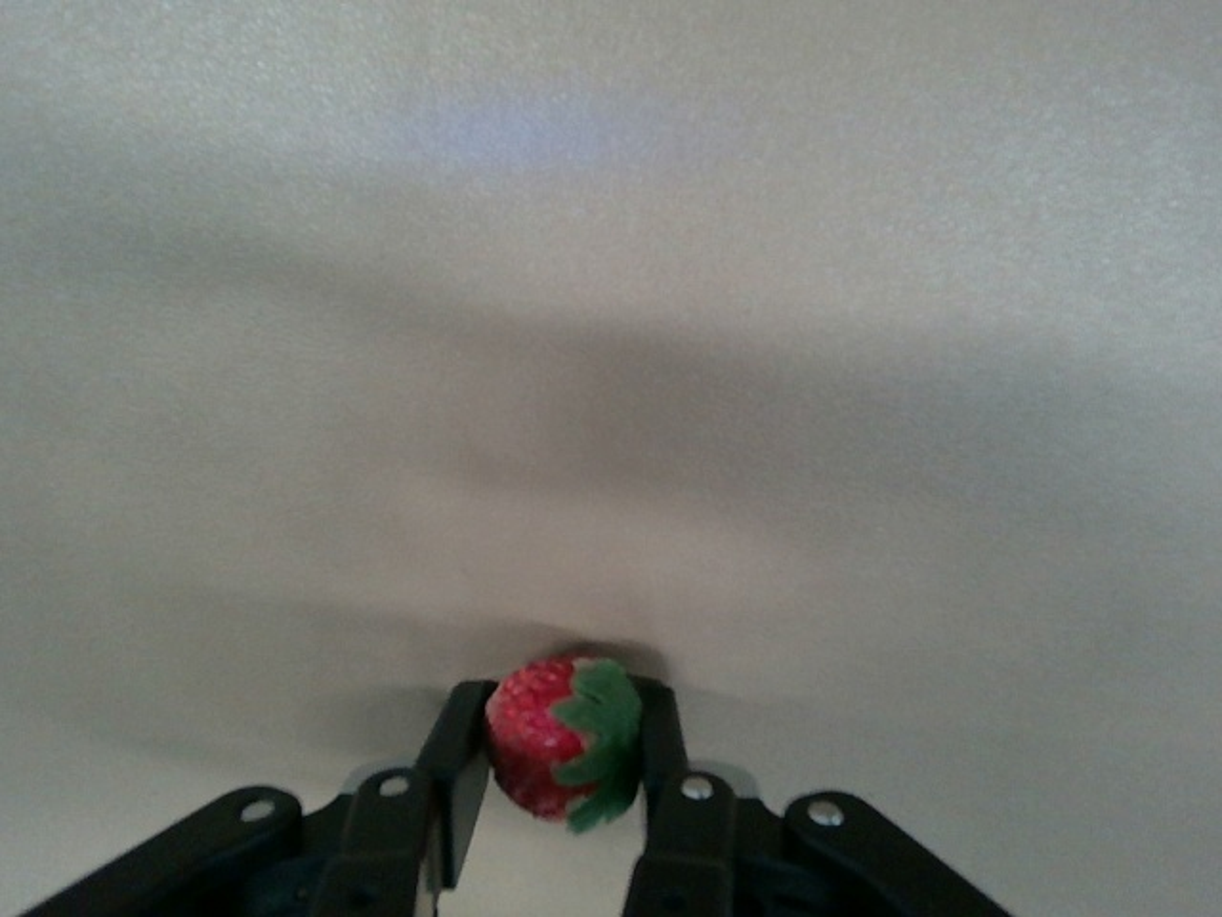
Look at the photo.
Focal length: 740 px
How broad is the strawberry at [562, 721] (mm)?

around 27 mm

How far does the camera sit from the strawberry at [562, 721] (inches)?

around 4.9 in

